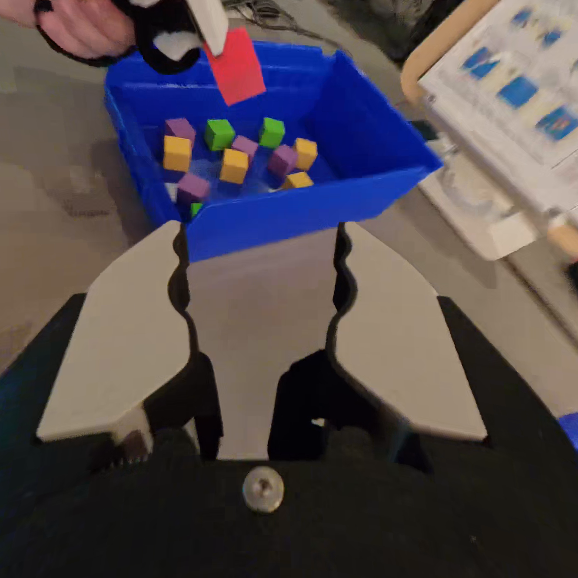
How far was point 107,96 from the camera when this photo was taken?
0.308 m

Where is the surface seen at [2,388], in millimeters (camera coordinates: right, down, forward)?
(-55, 19, 66)

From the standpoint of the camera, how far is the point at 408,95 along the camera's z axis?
0.453 metres

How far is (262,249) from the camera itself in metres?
0.356

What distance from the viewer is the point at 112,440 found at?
0.063 meters

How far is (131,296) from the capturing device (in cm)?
8.8

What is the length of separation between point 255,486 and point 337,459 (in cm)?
1.4

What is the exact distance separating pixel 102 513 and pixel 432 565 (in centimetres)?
4.3

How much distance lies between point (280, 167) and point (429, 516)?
0.394 metres

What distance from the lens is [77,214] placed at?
293mm

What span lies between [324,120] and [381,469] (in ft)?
1.613

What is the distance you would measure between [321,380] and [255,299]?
0.297 feet

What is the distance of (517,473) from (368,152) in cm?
42.7

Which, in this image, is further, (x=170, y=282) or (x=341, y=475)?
(x=170, y=282)

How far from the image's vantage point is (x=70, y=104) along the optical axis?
34.5 centimetres

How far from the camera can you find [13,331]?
23.5 centimetres

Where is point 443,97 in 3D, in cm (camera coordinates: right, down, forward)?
(19.4, -24.6, 43.3)

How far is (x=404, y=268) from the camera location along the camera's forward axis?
104 mm

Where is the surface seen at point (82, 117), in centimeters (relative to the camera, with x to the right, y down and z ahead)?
(-22.5, -18.7, 34.4)

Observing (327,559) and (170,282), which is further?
(170,282)
